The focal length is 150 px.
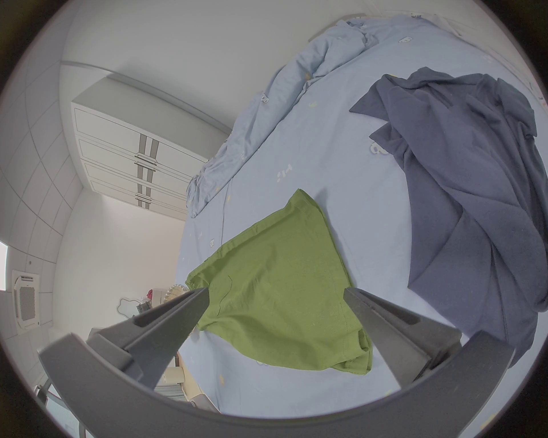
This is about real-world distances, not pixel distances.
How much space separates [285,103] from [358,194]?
1.417 ft

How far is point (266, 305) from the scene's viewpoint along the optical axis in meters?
0.25

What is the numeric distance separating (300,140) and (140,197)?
2.26 m

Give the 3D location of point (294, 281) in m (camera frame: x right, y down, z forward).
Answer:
(0.036, 0.104, 0.231)

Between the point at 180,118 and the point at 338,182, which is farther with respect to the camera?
the point at 180,118

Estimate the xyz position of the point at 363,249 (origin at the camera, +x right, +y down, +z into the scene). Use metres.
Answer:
(0.116, 0.040, 0.170)

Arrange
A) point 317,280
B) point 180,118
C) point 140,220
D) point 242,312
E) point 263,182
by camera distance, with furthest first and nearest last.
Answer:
point 140,220 > point 180,118 > point 263,182 > point 242,312 > point 317,280

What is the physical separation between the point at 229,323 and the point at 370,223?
33.2cm

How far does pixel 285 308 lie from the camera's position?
0.23 metres

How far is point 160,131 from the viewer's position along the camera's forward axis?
3.018ft

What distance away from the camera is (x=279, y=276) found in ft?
0.85

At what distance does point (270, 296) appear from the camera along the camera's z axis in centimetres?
25.6

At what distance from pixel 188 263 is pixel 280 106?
2.970ft

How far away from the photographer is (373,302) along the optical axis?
62 millimetres

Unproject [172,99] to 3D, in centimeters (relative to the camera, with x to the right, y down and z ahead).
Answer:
(-98.4, -116.9, 101.1)

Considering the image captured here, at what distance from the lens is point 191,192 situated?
1.07 meters

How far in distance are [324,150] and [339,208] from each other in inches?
5.24

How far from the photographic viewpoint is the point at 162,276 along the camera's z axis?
246.5cm

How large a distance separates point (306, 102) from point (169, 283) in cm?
358.5

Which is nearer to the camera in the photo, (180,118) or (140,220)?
(180,118)

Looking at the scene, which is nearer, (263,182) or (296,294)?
(296,294)

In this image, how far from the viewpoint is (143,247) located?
2.28 meters

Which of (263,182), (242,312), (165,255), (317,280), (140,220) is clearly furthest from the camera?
(165,255)
